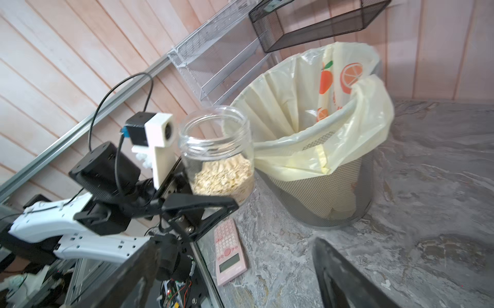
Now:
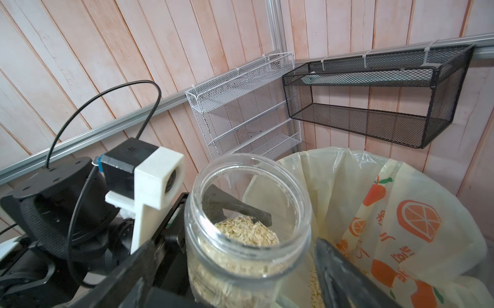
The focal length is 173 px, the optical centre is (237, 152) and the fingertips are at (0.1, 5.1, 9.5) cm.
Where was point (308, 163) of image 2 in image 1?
[272, 80]
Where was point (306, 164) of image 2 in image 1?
[270, 81]
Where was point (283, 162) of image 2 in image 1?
[253, 86]
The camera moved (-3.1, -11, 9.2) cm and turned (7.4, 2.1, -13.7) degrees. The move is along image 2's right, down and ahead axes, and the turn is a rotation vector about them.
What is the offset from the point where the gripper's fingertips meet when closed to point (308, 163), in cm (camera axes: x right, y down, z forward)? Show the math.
In image 1: (272, 80)
Lens distortion: small, but non-square pixels can throw off triangulation
Depth by eye ≈ 32.5 cm
Right of the camera ≈ 13.5 cm
Down from the camera ≈ 2.0 cm
From the fingertips = (right, down, depth) - fingertips = (13.5, 2.0, 32.5) - (0.1, 5.1, 9.5) = (13.4, -3.1, 23.0) cm
Is that point where the fingertips would close? no
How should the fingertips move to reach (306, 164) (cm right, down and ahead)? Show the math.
In image 1: (270, 81)
Lens distortion: small, but non-square pixels can throw off triangulation
Depth by eye ≈ 32.7 cm
Right of the camera = (x - centre x) × depth / focal length = (306 - 237) × 32.7 / 173 = 13.0 cm
Down from the camera = (y - centre y) × depth / focal length = (164 - 152) × 32.7 / 173 = 2.3 cm
From the fingertips = (right, down, depth) - fingertips = (13.0, 2.3, 32.7) - (0.1, 5.1, 9.5) = (12.9, -2.8, 23.2) cm
Is that point where the fingertips would close? no
